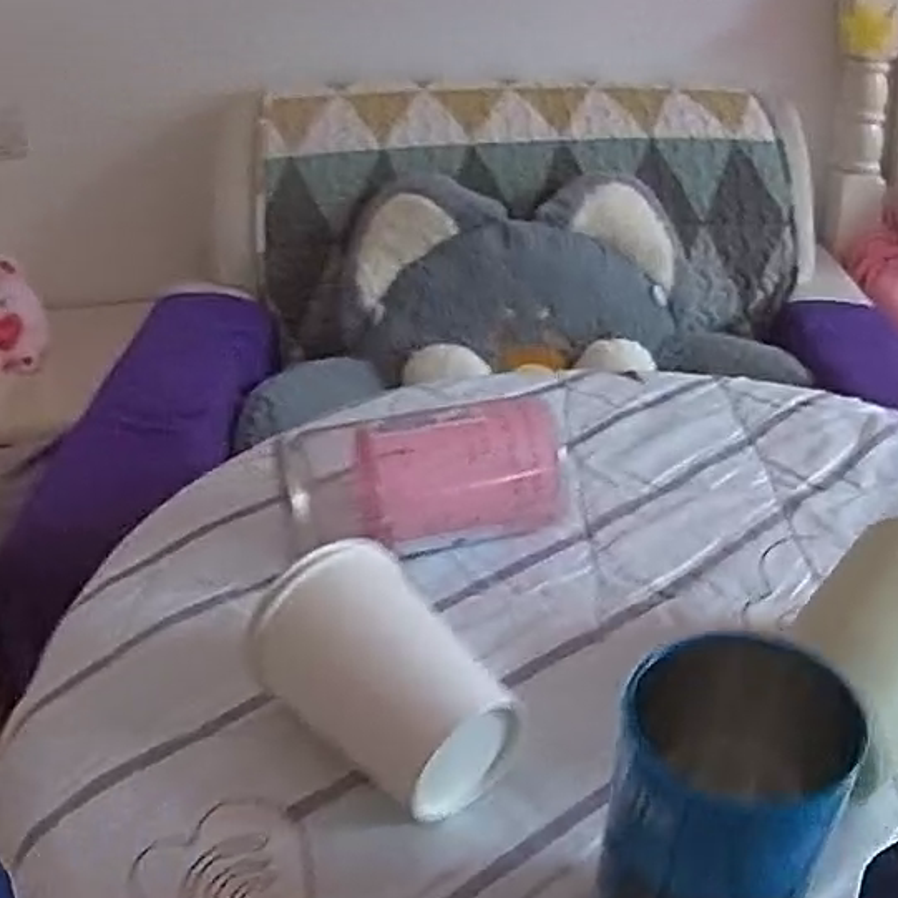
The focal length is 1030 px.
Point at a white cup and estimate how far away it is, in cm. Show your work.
Location: (379, 679)
Endpoints: (284, 573), (477, 797)
Size in the image = sqrt((477 - 284)**2 + (797 - 573)**2) = 296 px
Physical size ~ 11.0 cm
Distance = focal length * physical size / size in the image = 1030 * 11.0 / 296 = 38.3 cm
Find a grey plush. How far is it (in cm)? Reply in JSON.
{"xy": [503, 278], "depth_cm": 109.9}
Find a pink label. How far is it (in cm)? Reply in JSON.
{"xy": [432, 472], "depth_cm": 47.8}
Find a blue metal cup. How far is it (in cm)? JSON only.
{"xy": [722, 825], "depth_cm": 24.0}
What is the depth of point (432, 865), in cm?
35.1
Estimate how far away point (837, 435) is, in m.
0.60
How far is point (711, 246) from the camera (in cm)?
118.8
